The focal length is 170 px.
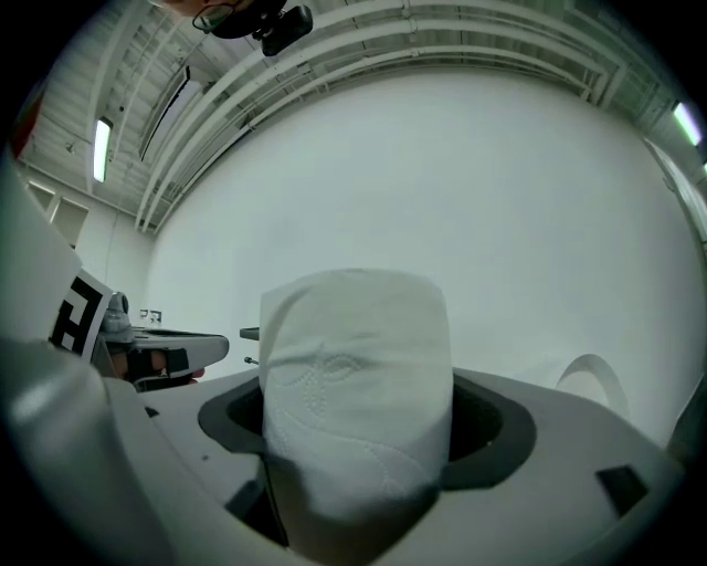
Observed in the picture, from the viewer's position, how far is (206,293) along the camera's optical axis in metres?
0.662

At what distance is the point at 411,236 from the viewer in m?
0.382

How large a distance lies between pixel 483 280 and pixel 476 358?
0.166 meters

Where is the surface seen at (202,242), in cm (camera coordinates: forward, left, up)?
(80.5, 95.2, 25.6)

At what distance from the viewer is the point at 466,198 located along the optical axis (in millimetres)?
355

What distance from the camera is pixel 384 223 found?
41.3 centimetres

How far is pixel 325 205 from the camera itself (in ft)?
1.623

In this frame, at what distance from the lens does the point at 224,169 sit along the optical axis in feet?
3.261

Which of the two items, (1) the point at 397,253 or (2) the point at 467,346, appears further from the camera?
(1) the point at 397,253

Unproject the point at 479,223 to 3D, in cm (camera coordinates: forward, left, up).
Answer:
(33.3, -29.7, 14.4)

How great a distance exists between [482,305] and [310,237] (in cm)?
47.9

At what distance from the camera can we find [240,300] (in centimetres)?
54.3

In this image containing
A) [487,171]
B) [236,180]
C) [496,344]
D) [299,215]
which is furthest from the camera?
[236,180]

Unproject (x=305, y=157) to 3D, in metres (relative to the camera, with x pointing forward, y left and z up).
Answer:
(0.610, 0.221, 0.552)

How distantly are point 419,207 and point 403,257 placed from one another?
0.145 m

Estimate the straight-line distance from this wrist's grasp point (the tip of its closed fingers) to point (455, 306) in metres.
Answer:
0.303

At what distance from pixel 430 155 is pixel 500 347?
555 millimetres

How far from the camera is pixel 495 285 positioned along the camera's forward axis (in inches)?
11.72

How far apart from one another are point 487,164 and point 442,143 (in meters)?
0.163

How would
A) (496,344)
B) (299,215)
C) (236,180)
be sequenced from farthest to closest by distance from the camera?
(236,180) → (299,215) → (496,344)

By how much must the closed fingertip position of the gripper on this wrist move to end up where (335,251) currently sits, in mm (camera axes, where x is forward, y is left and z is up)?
(336, 49, 140)

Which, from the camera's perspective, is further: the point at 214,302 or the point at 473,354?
the point at 214,302

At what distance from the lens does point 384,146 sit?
1.571ft

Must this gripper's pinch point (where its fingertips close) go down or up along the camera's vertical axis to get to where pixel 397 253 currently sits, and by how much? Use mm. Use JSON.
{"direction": "up", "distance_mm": 125}

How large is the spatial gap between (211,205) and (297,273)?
1089 millimetres

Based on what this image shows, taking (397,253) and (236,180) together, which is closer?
(397,253)

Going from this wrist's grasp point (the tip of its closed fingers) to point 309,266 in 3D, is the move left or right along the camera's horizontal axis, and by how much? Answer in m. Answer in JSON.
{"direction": "left", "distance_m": 0.123}
